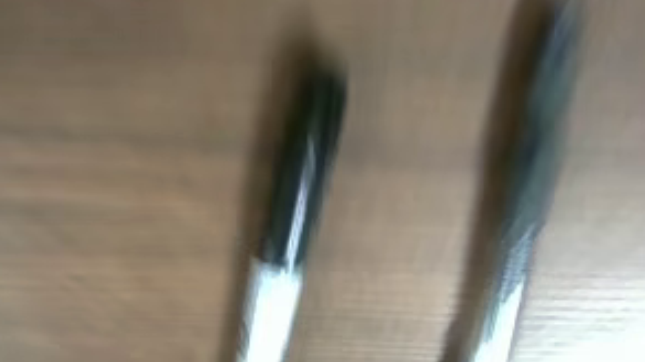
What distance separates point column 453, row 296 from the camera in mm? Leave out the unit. 182
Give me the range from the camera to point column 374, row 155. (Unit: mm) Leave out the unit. 173
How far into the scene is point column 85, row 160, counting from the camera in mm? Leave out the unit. 170
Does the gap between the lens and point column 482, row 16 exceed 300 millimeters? No.
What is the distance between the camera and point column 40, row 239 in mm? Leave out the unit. 174
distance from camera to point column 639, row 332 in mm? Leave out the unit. 186
